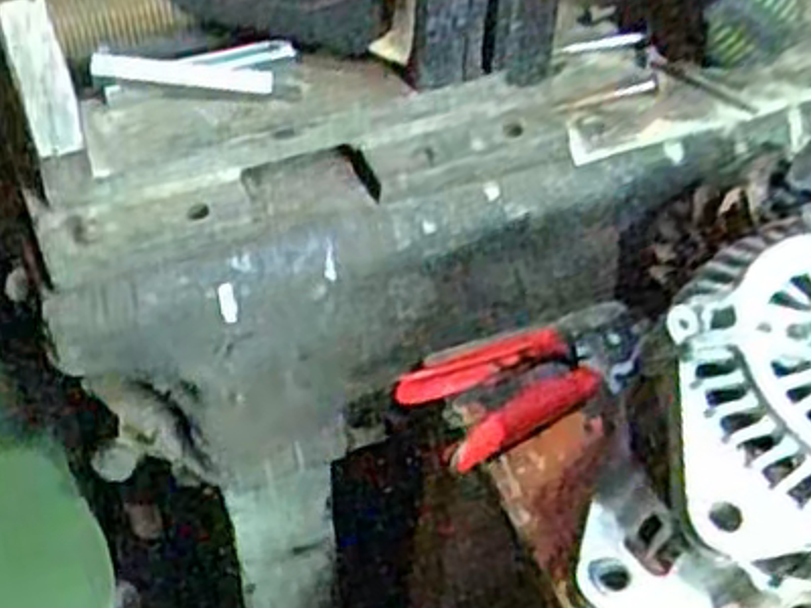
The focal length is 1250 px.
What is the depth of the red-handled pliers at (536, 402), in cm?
60.5
